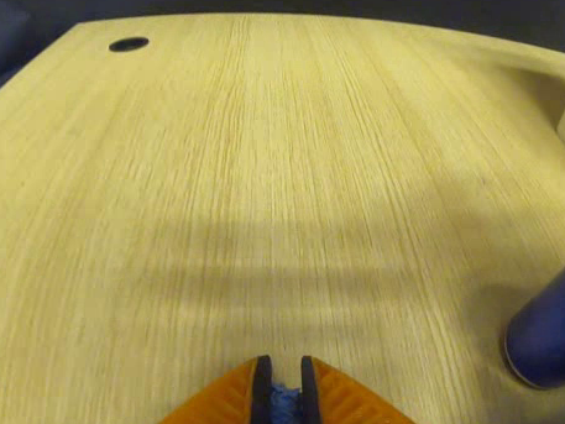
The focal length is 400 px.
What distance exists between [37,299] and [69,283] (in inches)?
0.98

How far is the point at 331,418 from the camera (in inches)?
4.24

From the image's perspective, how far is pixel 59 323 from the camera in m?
0.19

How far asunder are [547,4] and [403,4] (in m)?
0.25

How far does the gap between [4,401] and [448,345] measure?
252 millimetres

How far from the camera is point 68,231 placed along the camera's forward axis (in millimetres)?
235

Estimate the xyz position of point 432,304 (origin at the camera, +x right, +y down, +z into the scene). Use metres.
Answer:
(0.086, 0.061, 0.211)

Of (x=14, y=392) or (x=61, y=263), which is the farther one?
(x=61, y=263)

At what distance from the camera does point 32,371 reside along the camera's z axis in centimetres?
17.2

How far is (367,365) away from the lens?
18.5 cm

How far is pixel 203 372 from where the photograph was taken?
18.2 centimetres

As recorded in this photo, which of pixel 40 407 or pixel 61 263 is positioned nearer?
pixel 40 407

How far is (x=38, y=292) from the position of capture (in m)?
0.20

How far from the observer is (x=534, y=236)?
0.24 metres

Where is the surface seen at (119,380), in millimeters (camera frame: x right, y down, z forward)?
(-84, 100, 177)

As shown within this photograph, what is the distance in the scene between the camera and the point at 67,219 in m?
0.24

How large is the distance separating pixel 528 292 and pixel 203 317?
0.651 ft

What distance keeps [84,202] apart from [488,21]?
0.67m

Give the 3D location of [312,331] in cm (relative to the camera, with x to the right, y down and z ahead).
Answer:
(1.6, 7.2, 20.0)

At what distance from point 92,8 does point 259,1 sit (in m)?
0.27
